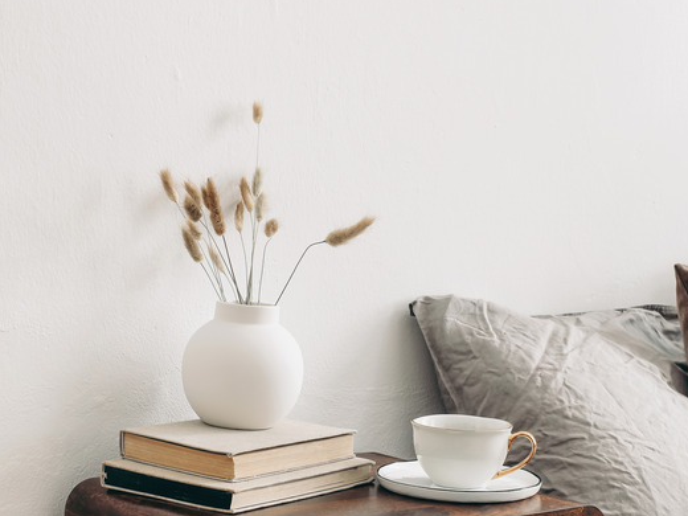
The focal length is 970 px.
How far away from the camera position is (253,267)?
1.27 metres

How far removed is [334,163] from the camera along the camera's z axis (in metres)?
1.36

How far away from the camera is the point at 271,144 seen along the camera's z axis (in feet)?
4.24

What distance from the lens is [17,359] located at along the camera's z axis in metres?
1.08

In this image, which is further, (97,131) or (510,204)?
(510,204)

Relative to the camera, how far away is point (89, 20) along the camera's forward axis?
1124 mm

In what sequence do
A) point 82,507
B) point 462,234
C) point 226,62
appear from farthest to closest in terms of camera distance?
point 462,234 > point 226,62 > point 82,507

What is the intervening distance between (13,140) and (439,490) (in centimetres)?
61

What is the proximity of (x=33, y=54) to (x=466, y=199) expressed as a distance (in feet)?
2.34

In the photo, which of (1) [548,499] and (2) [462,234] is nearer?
(1) [548,499]

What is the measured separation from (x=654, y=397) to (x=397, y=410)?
366 millimetres

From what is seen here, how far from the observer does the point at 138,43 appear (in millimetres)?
1165

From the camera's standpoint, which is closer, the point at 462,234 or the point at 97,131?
the point at 97,131

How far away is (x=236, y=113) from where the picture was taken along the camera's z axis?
1.25 metres

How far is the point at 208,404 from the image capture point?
3.57 ft

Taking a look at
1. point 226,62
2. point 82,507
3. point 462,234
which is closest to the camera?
point 82,507

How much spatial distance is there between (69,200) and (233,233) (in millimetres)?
226

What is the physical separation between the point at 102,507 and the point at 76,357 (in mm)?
192

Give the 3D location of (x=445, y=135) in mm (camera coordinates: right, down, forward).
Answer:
(156, -189, 1493)

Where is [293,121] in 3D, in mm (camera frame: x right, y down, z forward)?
(-69, -186, 1313)

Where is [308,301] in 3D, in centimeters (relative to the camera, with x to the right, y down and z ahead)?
(-5, 6, 134)

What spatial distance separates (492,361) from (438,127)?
0.38 metres

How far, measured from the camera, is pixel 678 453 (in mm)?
1282
